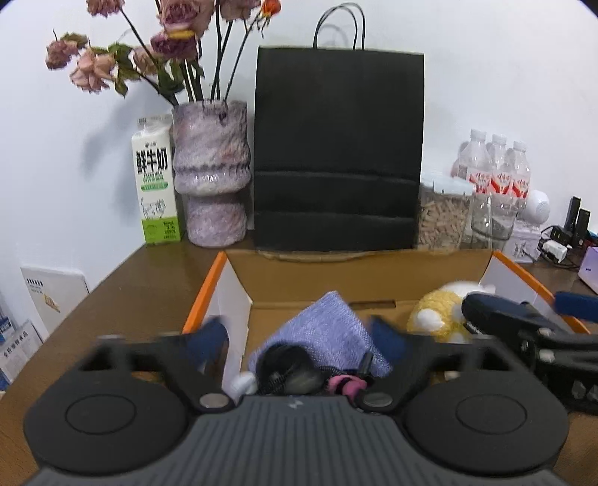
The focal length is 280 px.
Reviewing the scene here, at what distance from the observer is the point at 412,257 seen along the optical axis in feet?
0.955

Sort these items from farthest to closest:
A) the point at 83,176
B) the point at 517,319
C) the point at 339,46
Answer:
the point at 83,176
the point at 339,46
the point at 517,319

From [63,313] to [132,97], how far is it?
2.599 ft

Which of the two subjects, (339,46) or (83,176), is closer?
(339,46)

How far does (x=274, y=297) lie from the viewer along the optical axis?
12.14 inches

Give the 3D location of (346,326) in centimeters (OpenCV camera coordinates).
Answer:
(3.6, 5.5, 19.6)

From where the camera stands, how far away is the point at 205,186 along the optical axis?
0.405 m

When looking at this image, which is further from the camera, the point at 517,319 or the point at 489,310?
the point at 489,310

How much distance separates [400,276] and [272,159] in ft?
0.817

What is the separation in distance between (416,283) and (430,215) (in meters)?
0.173

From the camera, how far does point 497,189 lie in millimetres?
447

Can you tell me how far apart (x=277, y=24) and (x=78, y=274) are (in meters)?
0.844

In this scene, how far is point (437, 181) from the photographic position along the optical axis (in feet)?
1.304

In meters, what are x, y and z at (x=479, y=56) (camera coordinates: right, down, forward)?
(0.379, -0.403, 0.378)

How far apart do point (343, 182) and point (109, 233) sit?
23.02 inches

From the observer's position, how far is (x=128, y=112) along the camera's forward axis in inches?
18.69

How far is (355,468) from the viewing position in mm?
38

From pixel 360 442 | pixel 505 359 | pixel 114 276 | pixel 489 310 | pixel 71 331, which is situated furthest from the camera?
pixel 114 276

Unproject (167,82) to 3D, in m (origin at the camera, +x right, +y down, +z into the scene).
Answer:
(-0.202, -0.263, 0.344)

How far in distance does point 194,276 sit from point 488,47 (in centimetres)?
72.6

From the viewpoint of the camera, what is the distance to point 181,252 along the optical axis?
1.484ft

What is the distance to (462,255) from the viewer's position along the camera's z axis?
0.293 meters

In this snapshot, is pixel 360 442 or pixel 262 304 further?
pixel 262 304
